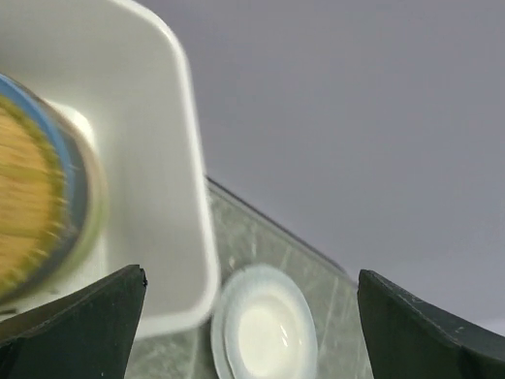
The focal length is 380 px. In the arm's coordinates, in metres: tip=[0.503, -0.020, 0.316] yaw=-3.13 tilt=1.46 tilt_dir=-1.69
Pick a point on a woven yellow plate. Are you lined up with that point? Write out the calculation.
Woven yellow plate: at (10, 174)
Going straight down, the gripper lands at: (5, 363)
Gap right in the picture ~ -0.064 m
Gap up in the picture ~ 0.112 m
Picture right, in the arm's axes = (cos(yaw), sin(yaw)) = (cos(-3.13), sin(-3.13)) = (-1.000, -0.012)
Picture up, in the arm's axes = (-sin(yaw), cos(yaw)) = (0.012, -1.000)
Move = gap right * picture right + gap up * picture up = -0.064 * (-1.000, -0.012) + 0.112 * (0.012, -1.000) = (0.065, -0.111) m
Goal = tip + move = (0.503, -0.020) + (0.065, -0.111) = (0.568, -0.131) m
Length of the move = sqrt(0.065**2 + (-0.111)**2) = 0.129 m
Lined up (within 0.02 m)? 0.129 >= 0.02, so no
